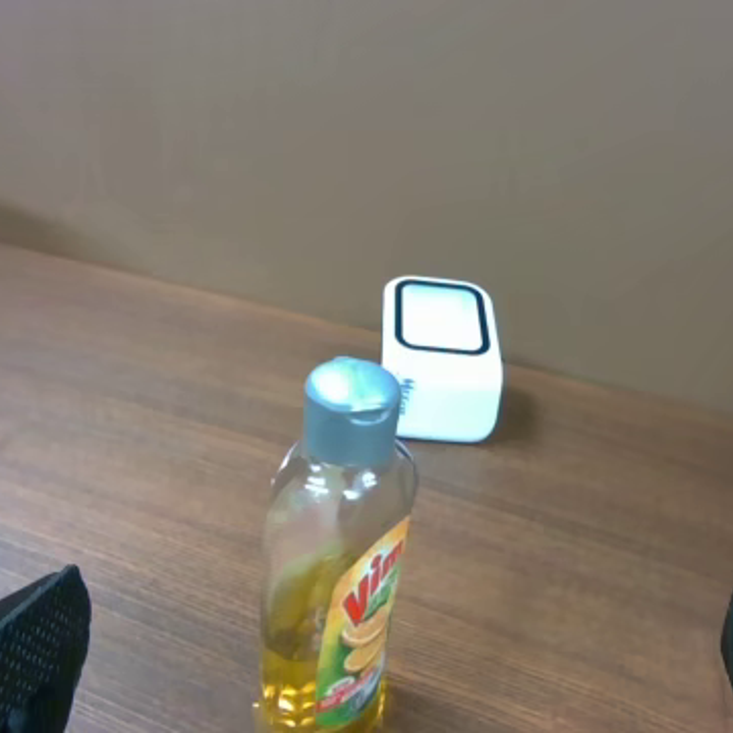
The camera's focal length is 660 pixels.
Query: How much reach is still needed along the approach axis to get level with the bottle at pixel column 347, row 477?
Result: 10.4 centimeters.
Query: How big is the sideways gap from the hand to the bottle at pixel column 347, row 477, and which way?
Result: Left by 2.0 centimeters.
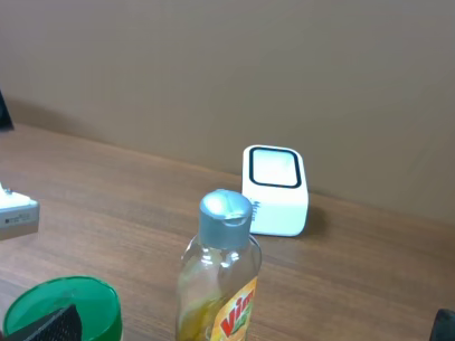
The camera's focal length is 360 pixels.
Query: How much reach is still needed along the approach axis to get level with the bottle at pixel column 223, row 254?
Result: 10.4 centimeters.
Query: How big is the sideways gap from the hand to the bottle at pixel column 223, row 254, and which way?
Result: Left by 2.0 centimeters.
